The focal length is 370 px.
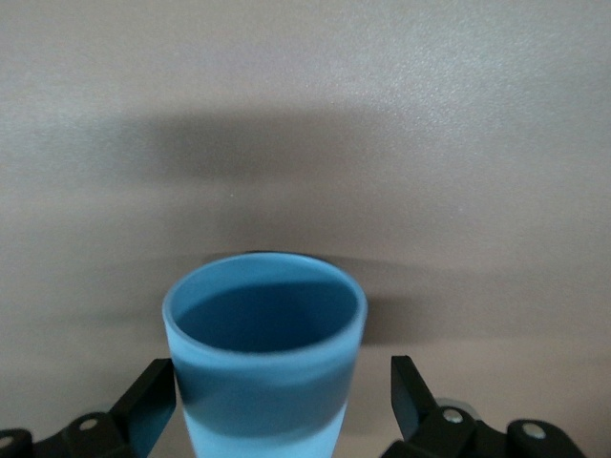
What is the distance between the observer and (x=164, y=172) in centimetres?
16.4

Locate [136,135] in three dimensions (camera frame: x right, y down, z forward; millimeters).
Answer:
(-74, -41, 160)

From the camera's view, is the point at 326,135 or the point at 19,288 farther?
the point at 19,288

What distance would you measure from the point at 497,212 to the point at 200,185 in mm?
131

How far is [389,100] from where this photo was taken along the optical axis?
14.9 centimetres

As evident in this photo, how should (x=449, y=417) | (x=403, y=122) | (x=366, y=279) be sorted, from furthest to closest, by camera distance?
(x=366, y=279) → (x=403, y=122) → (x=449, y=417)

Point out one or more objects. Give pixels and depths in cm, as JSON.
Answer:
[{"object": "cup", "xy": [263, 381], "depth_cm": 11.7}]

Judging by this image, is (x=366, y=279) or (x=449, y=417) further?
(x=366, y=279)

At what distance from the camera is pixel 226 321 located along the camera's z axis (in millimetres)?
172

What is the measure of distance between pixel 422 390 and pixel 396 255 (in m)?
0.063

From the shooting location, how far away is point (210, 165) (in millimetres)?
162

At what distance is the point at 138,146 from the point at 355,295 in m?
0.114

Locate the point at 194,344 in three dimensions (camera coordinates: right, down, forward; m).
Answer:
(-0.037, 0.037, 0.121)

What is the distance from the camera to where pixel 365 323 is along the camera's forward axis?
183 millimetres

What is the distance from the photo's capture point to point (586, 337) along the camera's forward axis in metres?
0.175

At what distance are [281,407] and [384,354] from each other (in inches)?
3.11

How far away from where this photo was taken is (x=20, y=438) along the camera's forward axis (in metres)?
0.098

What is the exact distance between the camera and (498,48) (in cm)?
14.1
